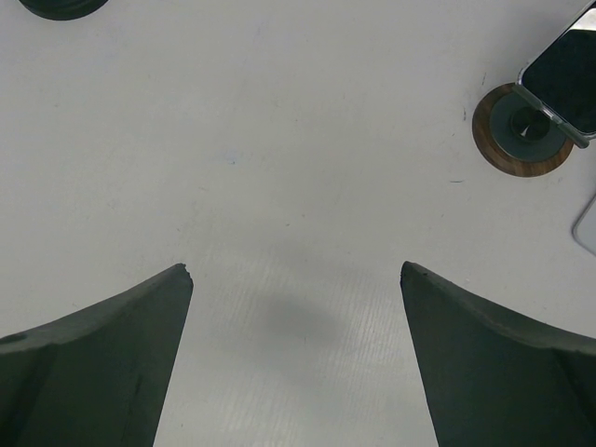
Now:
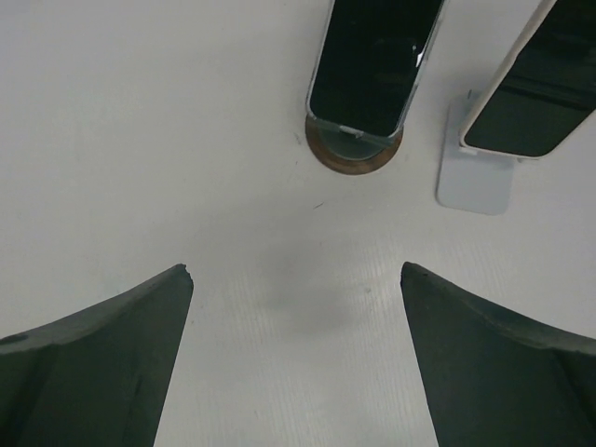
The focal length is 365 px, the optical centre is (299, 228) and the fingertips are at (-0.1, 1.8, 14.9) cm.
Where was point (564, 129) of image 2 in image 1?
out of view
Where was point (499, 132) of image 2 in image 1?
out of view
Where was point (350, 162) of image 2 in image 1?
[507, 156]
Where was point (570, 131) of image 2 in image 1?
out of view
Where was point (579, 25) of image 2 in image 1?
out of view
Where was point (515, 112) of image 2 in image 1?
out of view
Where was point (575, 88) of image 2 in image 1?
out of view
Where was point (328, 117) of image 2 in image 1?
[537, 93]
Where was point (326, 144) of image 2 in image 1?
[491, 131]
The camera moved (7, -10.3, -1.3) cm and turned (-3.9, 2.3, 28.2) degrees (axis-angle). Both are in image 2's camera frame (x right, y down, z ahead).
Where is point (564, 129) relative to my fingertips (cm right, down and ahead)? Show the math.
In image 1: out of view, so can't triangulate
Estimated depth ≈ 26.5 cm
Right of the camera ≈ 19.6 cm
Down from the camera ≈ -7.3 cm
From the fingertips = (right, down, depth) − fingertips = (19.6, -7.3, 26.5) − (-0.1, 1.8, 14.9) = (19.7, -9.1, 11.6) cm
If I closed now, would that point be between the fingertips? no
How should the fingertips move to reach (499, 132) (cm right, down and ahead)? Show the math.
In image 1: out of view, so can't triangulate
Estimated depth ≈ 27.9 cm
Right of the camera ≈ 15.5 cm
Down from the camera ≈ -7.4 cm
From the fingertips = (right, down, depth) − fingertips = (15.5, -7.4, 27.9) − (-0.1, 1.8, 14.9) = (15.6, -9.2, 13.0) cm
If I closed now, would that point be between the fingertips? no
